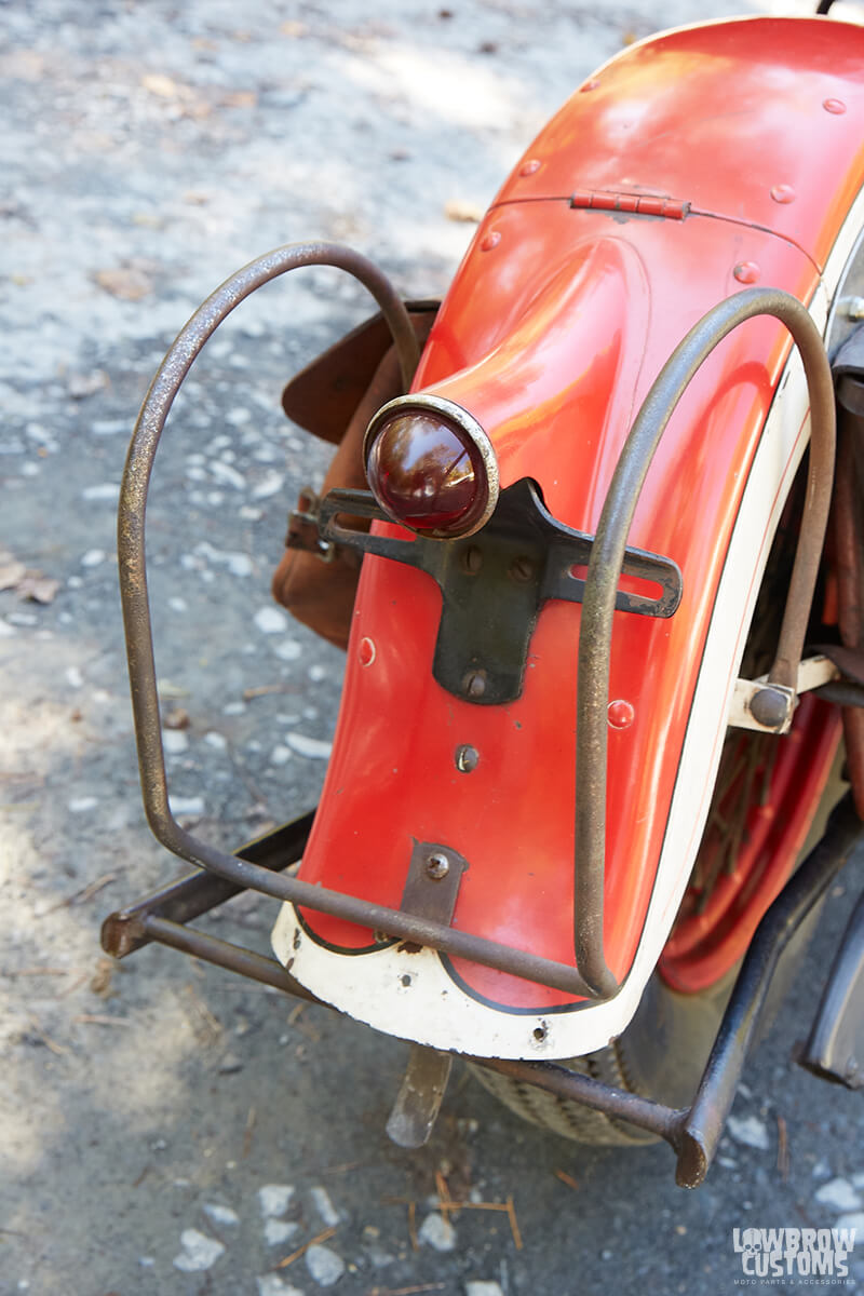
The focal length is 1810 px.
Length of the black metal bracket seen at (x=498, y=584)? about 19.9 cm
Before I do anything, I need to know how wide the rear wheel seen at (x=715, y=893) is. about 9.3 cm
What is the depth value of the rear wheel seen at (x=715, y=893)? about 134.3 cm
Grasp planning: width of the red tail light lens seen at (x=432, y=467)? about 7.7 cm
